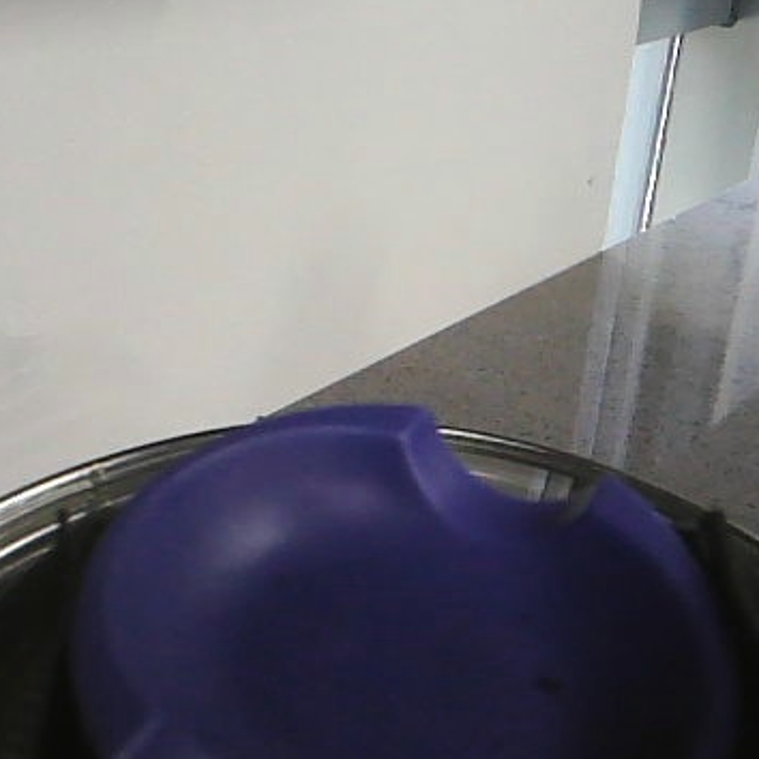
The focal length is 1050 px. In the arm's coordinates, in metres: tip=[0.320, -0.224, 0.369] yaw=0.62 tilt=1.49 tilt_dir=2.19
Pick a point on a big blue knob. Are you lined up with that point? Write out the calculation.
Big blue knob: at (402, 657)
Going straight down, the gripper lands at: (398, 592)
Gap right in the image ≈ 0.000 m
Gap up in the image ≈ -0.022 m
Image right, in the arm's axes = (cos(yaw), sin(yaw)) = (cos(0.62), sin(0.62)) = (0.814, 0.581)
Image up, in the arm's axes = (-sin(yaw), cos(yaw)) = (-0.581, 0.814)
Move = gap right · image right + gap up · image up = 0.000 · (0.814, 0.581) + (-0.022) · (-0.581, 0.814) = (0.013, -0.018) m
Target = tip + move = (0.320, -0.224) + (0.013, -0.018) = (0.333, -0.242) m
Length of the move = √(0.013² + (-0.018)²) = 0.022 m
Lined up (within 0.02 m)? 0.022 ≥ 0.02, so no
